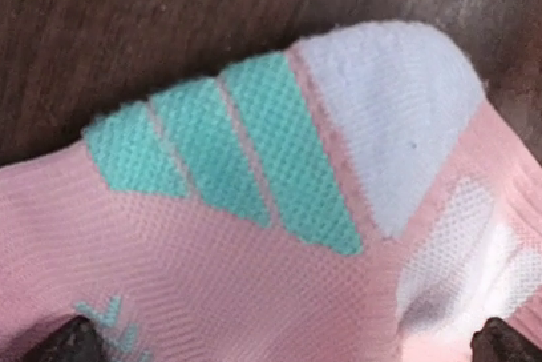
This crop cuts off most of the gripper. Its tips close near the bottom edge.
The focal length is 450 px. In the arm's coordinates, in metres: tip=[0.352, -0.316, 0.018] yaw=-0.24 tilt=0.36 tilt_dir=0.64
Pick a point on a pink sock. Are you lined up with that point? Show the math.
Pink sock: pixel (288, 234)
Where the gripper would land: (284, 347)
Gap right in the picture ≈ 0.001 m
Gap up in the picture ≈ 0.030 m
Picture right, in the arm's axes = (cos(yaw), sin(yaw)) = (cos(-0.24), sin(-0.24)) = (0.971, -0.238)
Picture up, in the arm's axes = (-sin(yaw), cos(yaw)) = (0.238, 0.971)
Move = gap right × picture right + gap up × picture up = 0.001 × (0.971, -0.238) + 0.030 × (0.238, 0.971) = (0.008, 0.029) m
Goal = tip + move = (0.352, -0.316) + (0.008, 0.029) = (0.360, -0.287) m
Distance to move = √(0.008² + 0.029²) = 0.030 m
Lined up (within 0.02 m)? 0.030 ≥ 0.02, so no
